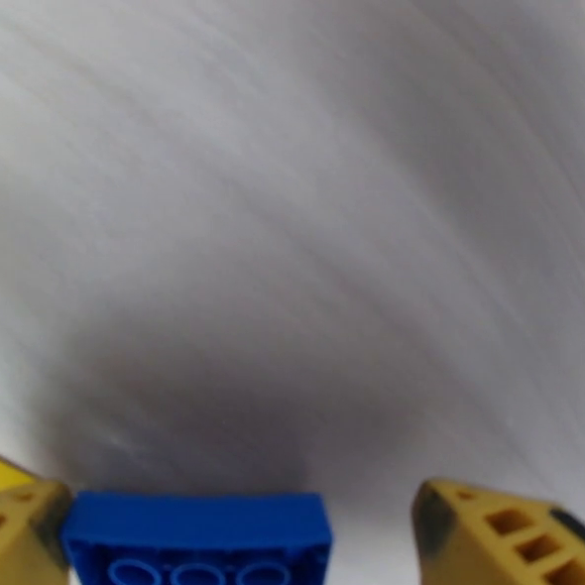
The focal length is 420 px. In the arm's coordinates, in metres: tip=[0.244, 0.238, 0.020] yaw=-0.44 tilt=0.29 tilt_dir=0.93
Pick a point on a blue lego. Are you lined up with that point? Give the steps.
Blue lego: at (152, 549)
Going straight down, the gripper lands at: (258, 509)
Error right in the picture ≈ -0.026 m
Error up in the picture ≈ -0.008 m
Picture right, in the arm's axes = (cos(yaw), sin(yaw)) = (cos(-0.44), sin(-0.44)) = (0.905, -0.426)
Picture up, in the arm's axes = (-sin(yaw), cos(yaw)) = (0.426, 0.905)
Move = error right × picture right + error up × picture up = -0.026 × (0.905, -0.426) + (-0.008) × (0.426, 0.905) = (-0.027, 0.004) m
New position = tip + move = (0.244, 0.238) + (-0.027, 0.004) = (0.217, 0.242) m
Distance to move = √((-0.027)² + 0.004²) = 0.027 m
Lined up (within 0.02 m)? 0.027 ≥ 0.02, so no
